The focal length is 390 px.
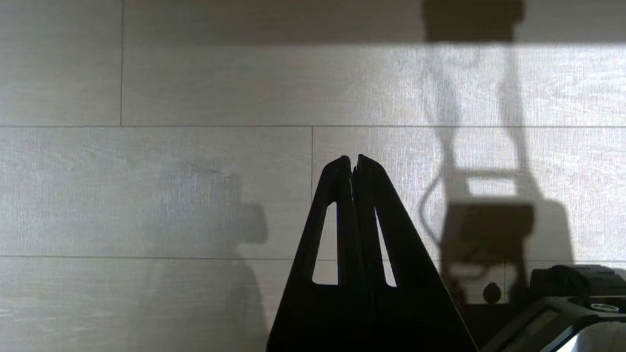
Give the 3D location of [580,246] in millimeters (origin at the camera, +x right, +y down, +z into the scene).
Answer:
(393, 104, 569)

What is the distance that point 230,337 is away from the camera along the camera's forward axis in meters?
0.586

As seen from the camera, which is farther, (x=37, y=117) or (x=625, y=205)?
(x=37, y=117)

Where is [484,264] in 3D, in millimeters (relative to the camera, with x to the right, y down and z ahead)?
(253, 130, 574)

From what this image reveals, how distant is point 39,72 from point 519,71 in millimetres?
726

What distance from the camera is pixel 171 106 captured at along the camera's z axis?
59.8 cm

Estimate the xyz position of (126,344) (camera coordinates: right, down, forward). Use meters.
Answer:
(-0.285, 0.257, 0.593)

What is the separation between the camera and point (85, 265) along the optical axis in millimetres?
598

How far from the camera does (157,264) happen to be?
59.3cm

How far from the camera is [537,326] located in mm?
368

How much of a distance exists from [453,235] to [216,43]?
1.492ft

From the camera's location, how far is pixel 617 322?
323mm

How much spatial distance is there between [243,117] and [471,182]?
352mm

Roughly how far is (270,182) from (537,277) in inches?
16.49

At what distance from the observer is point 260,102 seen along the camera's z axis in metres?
0.592

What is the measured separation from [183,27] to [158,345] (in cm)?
48.4

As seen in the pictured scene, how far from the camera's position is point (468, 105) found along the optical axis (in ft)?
1.900

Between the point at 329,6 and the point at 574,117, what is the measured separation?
1.298 ft

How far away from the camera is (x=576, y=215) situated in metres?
0.570
